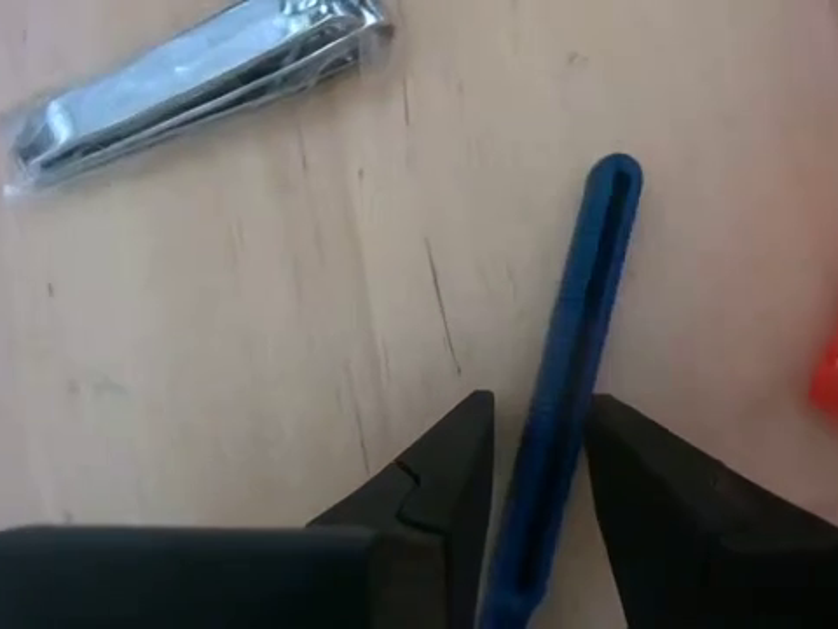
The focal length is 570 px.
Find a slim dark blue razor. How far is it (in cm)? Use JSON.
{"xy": [570, 332], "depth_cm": 10.3}
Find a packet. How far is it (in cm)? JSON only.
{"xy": [205, 79], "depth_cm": 10.7}
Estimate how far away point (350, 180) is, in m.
0.113
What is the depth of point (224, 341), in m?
0.109
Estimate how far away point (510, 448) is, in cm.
10.6
